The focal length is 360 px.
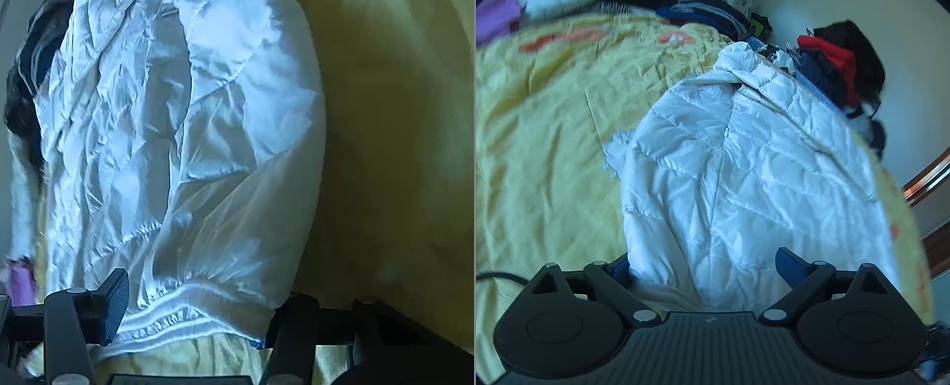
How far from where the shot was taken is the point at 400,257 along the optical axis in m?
0.10

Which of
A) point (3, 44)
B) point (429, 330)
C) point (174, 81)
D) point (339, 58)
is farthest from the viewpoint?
point (3, 44)

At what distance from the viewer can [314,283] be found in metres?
0.12

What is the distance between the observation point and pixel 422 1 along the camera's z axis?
0.306 feet

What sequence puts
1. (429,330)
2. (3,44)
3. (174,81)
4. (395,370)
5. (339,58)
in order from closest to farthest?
(395,370) < (429,330) < (339,58) < (174,81) < (3,44)

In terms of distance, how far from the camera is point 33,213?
3.284 ft

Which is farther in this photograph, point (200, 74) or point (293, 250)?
point (200, 74)

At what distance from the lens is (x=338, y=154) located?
0.12 m

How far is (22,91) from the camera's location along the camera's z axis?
3.398ft

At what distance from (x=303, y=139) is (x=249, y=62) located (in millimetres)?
62

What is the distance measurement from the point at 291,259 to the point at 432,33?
8.0 cm

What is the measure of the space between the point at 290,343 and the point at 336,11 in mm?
116

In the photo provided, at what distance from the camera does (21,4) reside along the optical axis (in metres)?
1.82

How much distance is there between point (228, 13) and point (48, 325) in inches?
5.87

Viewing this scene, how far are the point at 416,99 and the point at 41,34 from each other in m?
0.94

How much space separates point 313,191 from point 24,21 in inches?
98.07

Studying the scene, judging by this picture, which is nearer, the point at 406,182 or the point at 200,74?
the point at 406,182

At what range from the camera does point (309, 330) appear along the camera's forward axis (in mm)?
78

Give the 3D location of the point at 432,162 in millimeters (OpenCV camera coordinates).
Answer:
(56, -8, 91)

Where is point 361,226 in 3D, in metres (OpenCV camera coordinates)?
(0.039, 0.010, 0.109)

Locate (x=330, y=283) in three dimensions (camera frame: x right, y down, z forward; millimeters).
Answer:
(32, 30, 115)

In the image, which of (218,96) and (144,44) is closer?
(218,96)

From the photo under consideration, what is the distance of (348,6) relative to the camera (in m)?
0.12
